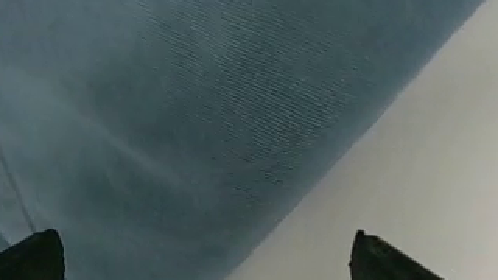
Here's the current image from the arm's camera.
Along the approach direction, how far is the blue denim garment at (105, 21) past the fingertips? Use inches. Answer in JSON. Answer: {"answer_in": 2.8}
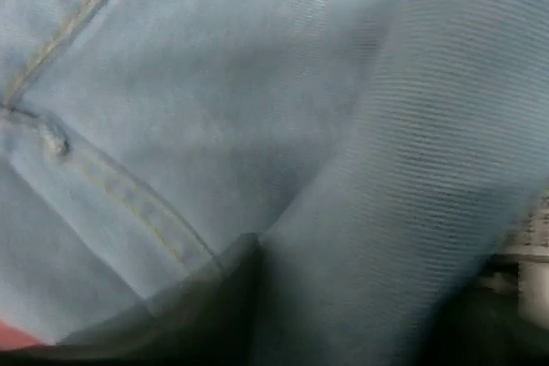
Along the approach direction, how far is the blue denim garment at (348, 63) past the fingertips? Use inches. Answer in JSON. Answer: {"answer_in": 1.8}
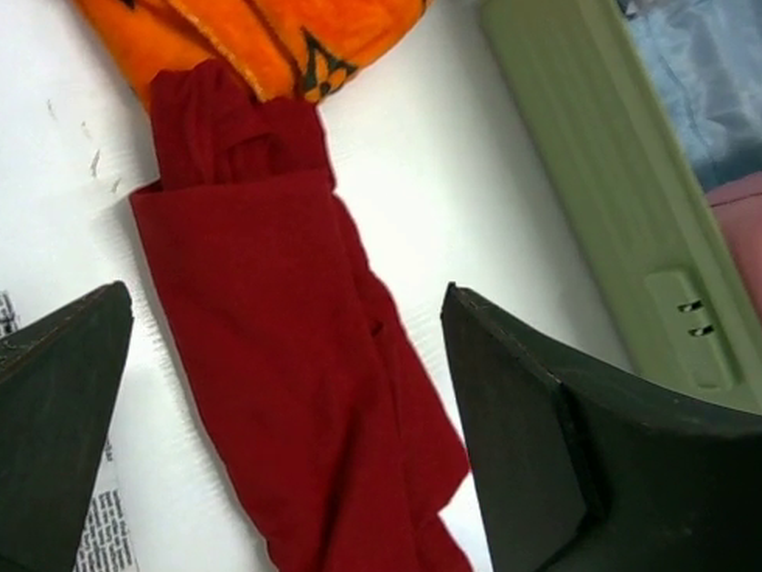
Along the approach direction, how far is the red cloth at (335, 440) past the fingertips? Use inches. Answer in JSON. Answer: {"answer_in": 1.7}
